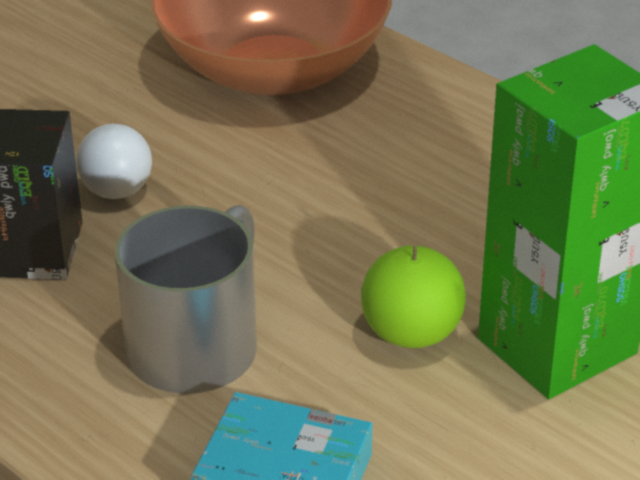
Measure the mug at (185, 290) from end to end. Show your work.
True size ≈ 11.6 cm
Edge pixels: (184, 206), (187, 393)
Size in the image = √((187 − 184)² + (393 − 206)²) = 187 px
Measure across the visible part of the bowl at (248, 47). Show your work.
True size ≈ 14.7 cm
Edge pixels: (172, 47), (369, 47)
Size in the image = 369 − 172 = 197 px
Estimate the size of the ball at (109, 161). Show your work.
True size ≈ 5.2 cm
Edge pixels: (76, 161), (151, 161)
Size in the image = 151 − 76 = 75 px
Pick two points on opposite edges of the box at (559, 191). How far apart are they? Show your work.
True size ≈ 20.7 cm
Edge pixels: (559, 58), (559, 394)
Size in the image = 394 − 58 = 336 px
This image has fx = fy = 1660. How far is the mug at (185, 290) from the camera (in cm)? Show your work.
Distance from the camera = focal length × true size ÷ size in the image = 1660 × 11.6 ÷ 187 = 103.0 cm
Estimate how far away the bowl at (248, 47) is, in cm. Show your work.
Distance from the camera = focal length × true size ÷ size in the image = 1660 × 14.7 ÷ 197 = 123.9 cm
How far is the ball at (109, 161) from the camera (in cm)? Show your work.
Distance from the camera = focal length × true size ÷ size in the image = 1660 × 5.2 ÷ 75 = 115.1 cm
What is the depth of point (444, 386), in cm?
102.0
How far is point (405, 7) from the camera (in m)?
3.109
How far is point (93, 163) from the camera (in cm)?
114.0
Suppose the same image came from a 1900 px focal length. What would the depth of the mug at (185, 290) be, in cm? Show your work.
Distance from the camera = focal length × true size ÷ size in the image = 1900 × 11.6 ÷ 187 = 117.9 cm
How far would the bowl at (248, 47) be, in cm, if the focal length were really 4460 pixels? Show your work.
Distance from the camera = focal length × true size ÷ size in the image = 4460 × 14.7 ÷ 197 = 332.8 cm
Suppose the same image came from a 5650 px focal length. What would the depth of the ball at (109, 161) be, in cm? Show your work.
Distance from the camera = focal length × true size ÷ size in the image = 5650 × 5.2 ÷ 75 = 391.7 cm
